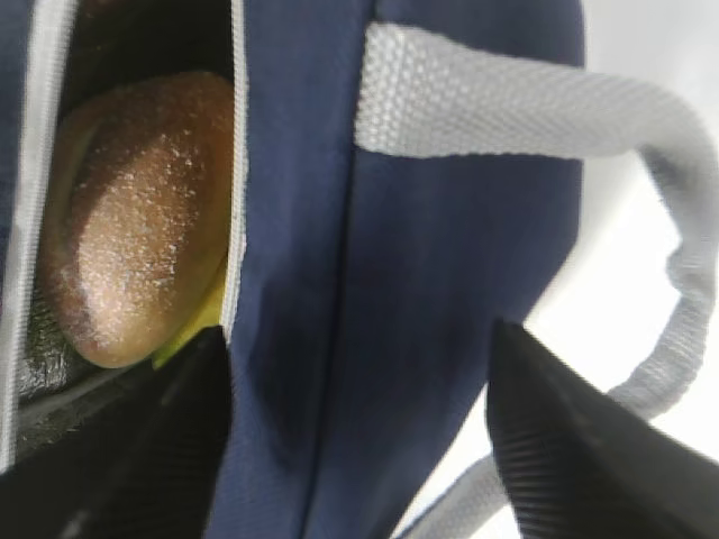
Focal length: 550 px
Question: Given the point at (579, 505) and the point at (498, 437), return the one closer to the camera. Format: JSON
Answer: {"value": "point at (579, 505)"}

Question: Looking at this photo, would you say the point at (55, 448) is nearer to the camera than the point at (569, 279)? Format: JSON
Answer: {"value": true}

Question: Any idea how far the point at (608, 227) is from the point at (45, 473)? (Unit: cm) Format: JSON
Answer: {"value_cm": 22.8}

Question: How far is the point at (45, 473) from where the picture was taken? (Unit: cm) Format: JSON
Answer: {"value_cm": 6.9}

Question: Answer this for the image: the point at (502, 407) closer to the camera than the point at (608, 227)? Format: JSON
Answer: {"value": true}

